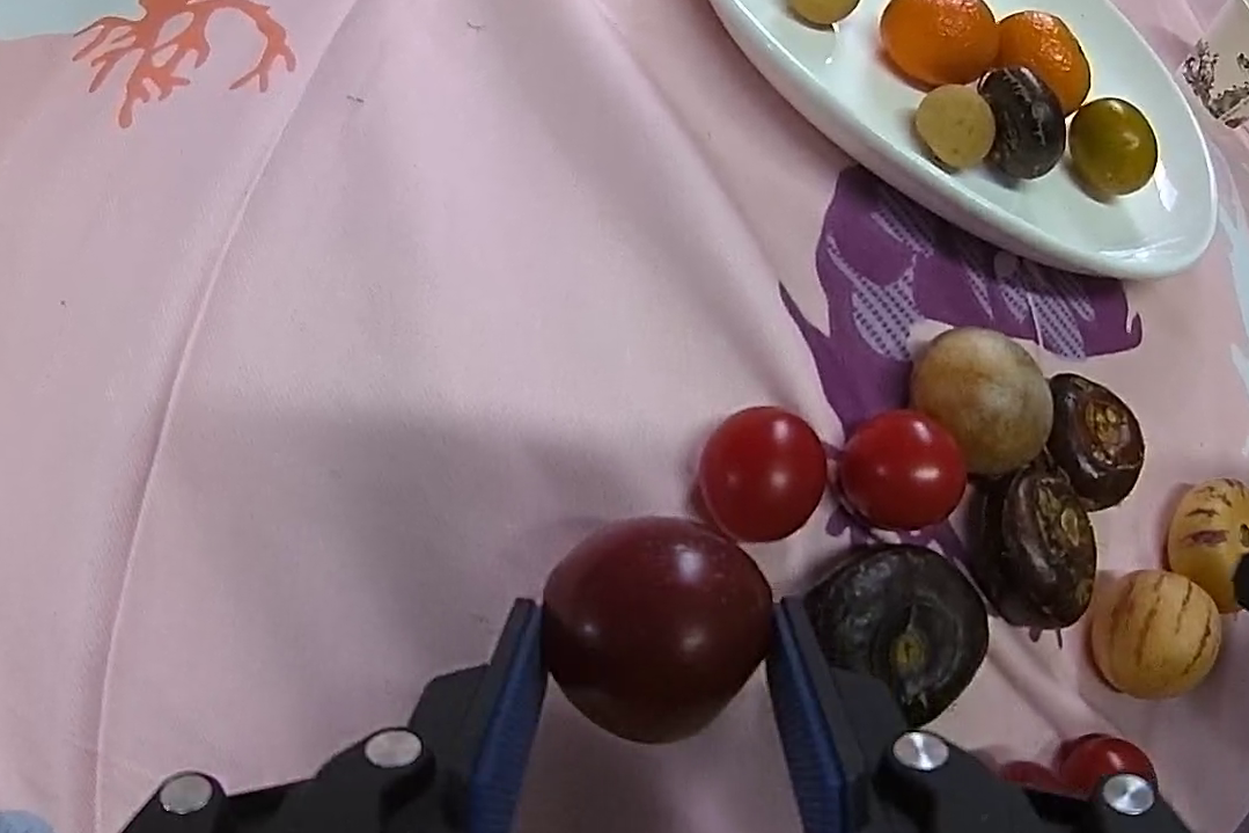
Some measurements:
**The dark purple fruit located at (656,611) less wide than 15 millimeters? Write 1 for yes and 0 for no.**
0

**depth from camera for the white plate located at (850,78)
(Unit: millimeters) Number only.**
228

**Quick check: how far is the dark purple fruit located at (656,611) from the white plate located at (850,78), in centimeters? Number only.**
20.9

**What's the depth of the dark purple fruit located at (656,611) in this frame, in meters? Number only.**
0.108

